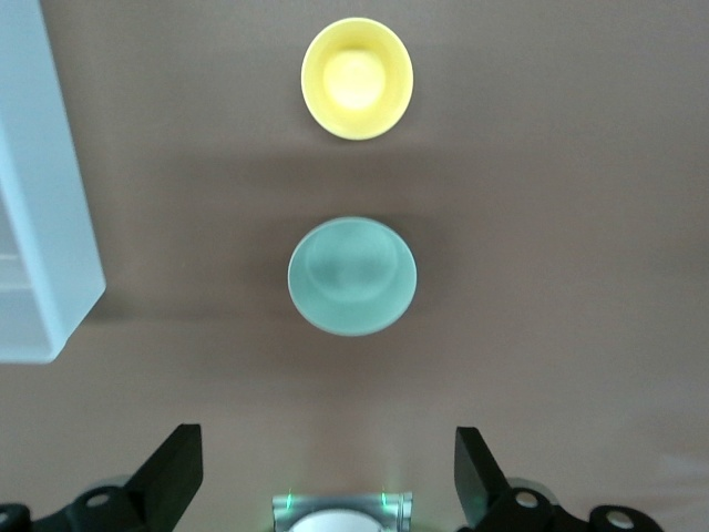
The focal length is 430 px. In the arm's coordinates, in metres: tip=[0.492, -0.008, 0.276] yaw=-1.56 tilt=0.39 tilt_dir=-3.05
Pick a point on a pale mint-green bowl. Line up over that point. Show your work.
Pale mint-green bowl: pixel (352, 276)
Where the gripper would land: (336, 201)
Offset right in the image ≈ 0.014 m
Offset up in the image ≈ -0.081 m
Image right, in the arm's axes = (cos(yaw), sin(yaw)) = (cos(-1.56), sin(-1.56)) = (0.011, -1.000)
Image up, in the arm's axes = (-sin(yaw), cos(yaw)) = (1.000, 0.011)
Move = offset right · image right + offset up · image up = 0.014 · (0.011, -1.000) + (-0.081) · (1.000, 0.011) = (-0.081, -0.015) m
New position = tip + move = (0.492, -0.008) + (-0.081, -0.015) = (0.411, -0.023) m
Distance to move = √((-0.081)² + (-0.015)²) = 0.082 m
Already lined up (within 0.02 m)? 0.082 ≥ 0.02, so no
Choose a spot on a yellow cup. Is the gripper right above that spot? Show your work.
Yellow cup: pixel (357, 78)
Where the gripper would land: (336, 201)
Offset right in the image ≈ 0.021 m
Offset up in the image ≈ 0.109 m
Image right, in the arm's axes = (cos(yaw), sin(yaw)) = (cos(-1.56), sin(-1.56)) = (0.011, -1.000)
Image up, in the arm's axes = (-sin(yaw), cos(yaw)) = (1.000, 0.011)
Move = offset right · image right + offset up · image up = 0.021 · (0.011, -1.000) + 0.109 · (1.000, 0.011) = (0.109, -0.020) m
New position = tip + move = (0.492, -0.008) + (0.109, -0.020) = (0.601, -0.028) m
Distance to move = √(0.109² + (-0.020)²) = 0.111 m
Lined up (within 0.02 m)? 0.111 ≥ 0.02, so no
